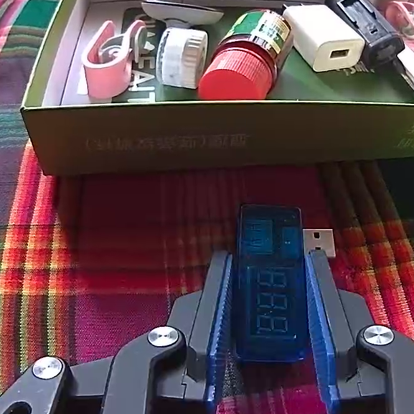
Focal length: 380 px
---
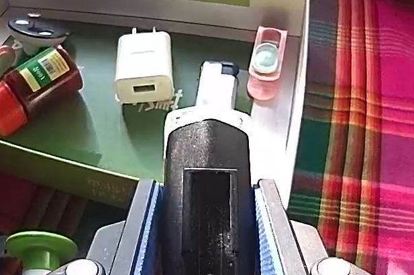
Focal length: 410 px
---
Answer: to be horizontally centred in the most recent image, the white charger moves right.
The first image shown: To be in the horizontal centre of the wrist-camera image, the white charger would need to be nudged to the left.
